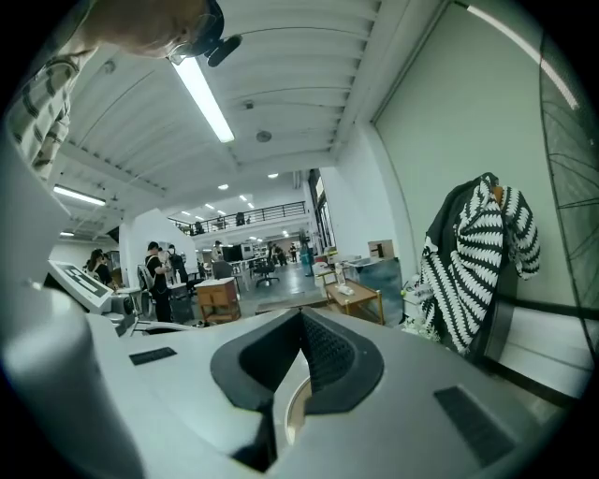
Looking through the camera, pixel (x=404, y=216) is about 1.37 m away.
In the depth comparison of pixel (x=301, y=304) and pixel (x=426, y=213), the closer one is pixel (x=426, y=213).
Seen from the camera, pixel (x=253, y=148) lies further off than pixel (x=419, y=212) by about 0.85 m.
Pixel (x=344, y=116) lies at roughly 1.59 m from the camera.
